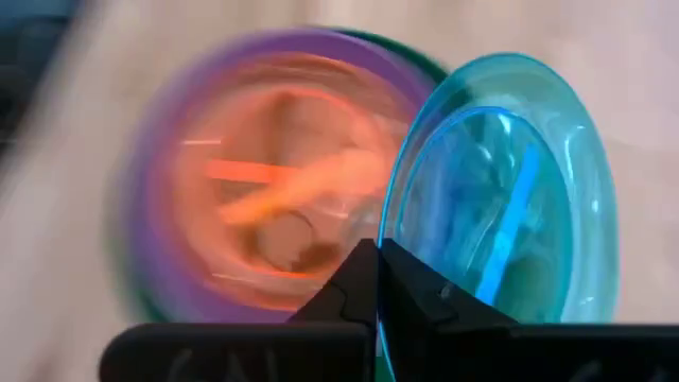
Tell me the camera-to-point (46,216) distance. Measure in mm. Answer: 233
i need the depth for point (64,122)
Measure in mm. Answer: 251
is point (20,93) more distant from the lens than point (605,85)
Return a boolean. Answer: false
